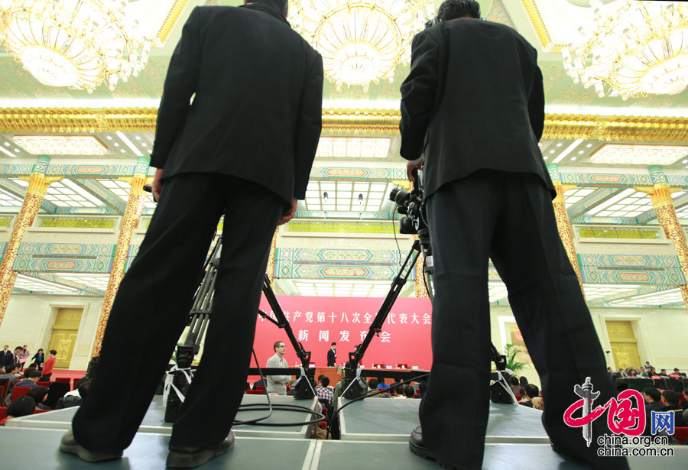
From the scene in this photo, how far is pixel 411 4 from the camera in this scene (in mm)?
4176

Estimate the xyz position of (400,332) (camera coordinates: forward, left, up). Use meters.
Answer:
(8.15, -1.34, -2.29)

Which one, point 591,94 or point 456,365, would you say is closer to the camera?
point 456,365

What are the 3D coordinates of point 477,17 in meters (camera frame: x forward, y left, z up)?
(1.09, -0.42, 0.69)

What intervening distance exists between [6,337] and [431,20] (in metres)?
19.1

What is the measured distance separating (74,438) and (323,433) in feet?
4.22

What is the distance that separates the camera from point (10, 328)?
13758mm

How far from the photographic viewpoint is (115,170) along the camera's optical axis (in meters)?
9.43

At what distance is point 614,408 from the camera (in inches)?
27.1

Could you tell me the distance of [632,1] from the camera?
13.3 feet

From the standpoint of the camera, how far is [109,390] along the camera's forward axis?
67cm

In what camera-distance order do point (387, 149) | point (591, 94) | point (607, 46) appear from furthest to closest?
point (387, 149), point (591, 94), point (607, 46)

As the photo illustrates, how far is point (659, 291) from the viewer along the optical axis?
40.1 ft

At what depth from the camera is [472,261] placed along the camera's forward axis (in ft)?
2.55

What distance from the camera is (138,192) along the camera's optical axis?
9023 mm

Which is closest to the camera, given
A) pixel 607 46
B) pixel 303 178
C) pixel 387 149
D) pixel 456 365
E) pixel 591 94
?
pixel 456 365

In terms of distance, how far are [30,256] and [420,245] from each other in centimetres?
1200

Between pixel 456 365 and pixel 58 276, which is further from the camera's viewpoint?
pixel 58 276

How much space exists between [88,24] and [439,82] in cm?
532

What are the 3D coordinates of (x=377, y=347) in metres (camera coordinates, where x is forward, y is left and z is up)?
(8.03, -0.77, -2.61)

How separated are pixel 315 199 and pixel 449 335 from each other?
11114 mm

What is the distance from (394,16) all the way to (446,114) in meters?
4.17
